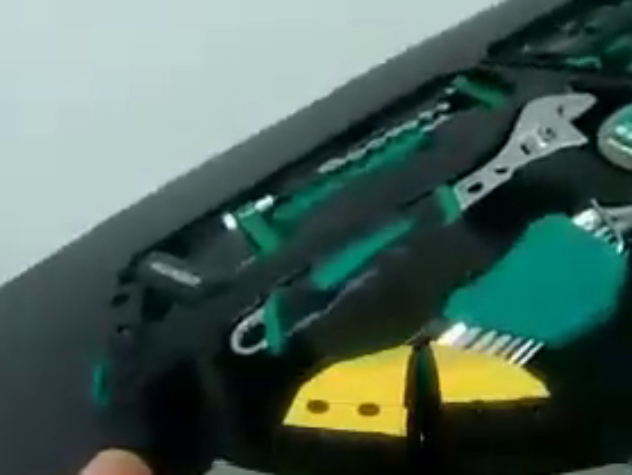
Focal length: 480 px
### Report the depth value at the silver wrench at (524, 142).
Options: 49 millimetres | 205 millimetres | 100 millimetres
205 millimetres

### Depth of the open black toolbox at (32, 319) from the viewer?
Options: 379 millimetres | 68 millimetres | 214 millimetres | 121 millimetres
379 millimetres

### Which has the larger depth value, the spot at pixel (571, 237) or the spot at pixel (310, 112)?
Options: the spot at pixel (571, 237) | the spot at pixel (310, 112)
the spot at pixel (310, 112)

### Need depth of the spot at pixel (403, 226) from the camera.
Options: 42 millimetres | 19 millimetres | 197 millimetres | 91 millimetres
197 millimetres

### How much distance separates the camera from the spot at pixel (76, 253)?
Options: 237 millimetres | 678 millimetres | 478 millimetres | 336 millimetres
478 millimetres

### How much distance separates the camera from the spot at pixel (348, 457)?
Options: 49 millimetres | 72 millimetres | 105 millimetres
72 millimetres

